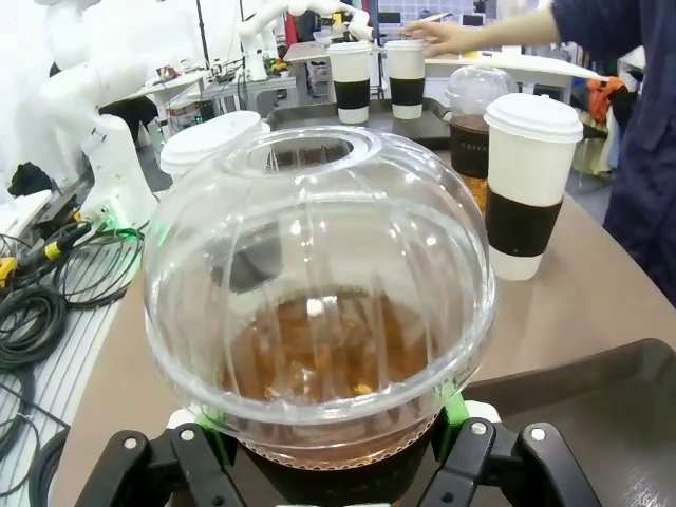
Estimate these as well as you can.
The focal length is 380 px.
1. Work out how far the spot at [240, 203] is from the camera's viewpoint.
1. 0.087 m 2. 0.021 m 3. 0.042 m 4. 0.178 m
1.
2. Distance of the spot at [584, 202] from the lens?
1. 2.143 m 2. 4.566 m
1.
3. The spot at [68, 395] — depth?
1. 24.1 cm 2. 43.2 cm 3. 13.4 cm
2.
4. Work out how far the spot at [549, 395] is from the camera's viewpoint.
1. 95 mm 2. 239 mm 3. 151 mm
2.
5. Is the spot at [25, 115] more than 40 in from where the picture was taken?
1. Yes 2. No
1.
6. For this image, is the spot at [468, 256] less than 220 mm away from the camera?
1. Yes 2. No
1.
